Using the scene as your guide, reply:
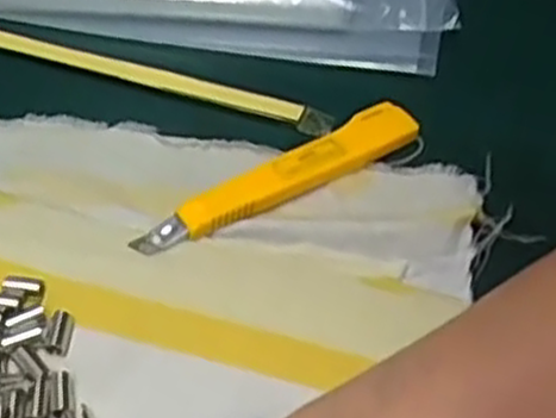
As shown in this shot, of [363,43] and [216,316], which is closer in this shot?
[216,316]

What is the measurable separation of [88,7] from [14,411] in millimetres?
225

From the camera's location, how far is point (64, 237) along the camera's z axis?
1.143 feet

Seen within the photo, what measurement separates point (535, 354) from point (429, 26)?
20.9cm

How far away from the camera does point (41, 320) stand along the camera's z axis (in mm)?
318

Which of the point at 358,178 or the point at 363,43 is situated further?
the point at 363,43

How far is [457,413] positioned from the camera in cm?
24.4

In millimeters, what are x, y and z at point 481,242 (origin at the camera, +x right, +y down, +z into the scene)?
(77, 12, 351)

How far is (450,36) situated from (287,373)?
19.5 centimetres

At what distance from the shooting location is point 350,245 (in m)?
0.348

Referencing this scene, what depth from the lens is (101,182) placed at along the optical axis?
37.1 centimetres

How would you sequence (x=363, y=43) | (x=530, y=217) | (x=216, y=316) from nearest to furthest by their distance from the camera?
(x=216, y=316), (x=530, y=217), (x=363, y=43)

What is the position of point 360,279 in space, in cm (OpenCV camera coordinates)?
(3.0, 2.6, 34.2)

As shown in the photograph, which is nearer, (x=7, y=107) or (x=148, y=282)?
(x=148, y=282)

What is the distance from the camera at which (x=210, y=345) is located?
0.320 metres

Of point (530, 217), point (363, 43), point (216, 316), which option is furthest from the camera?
point (363, 43)

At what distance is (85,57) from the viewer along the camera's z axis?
0.422 metres

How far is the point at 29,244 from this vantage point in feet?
1.127

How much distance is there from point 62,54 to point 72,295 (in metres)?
0.145

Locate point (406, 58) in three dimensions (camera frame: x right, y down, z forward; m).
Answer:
(0.060, -0.071, 0.426)

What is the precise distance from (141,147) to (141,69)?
0.159 feet

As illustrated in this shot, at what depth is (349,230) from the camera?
349 mm

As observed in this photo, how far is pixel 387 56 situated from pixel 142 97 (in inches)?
4.63
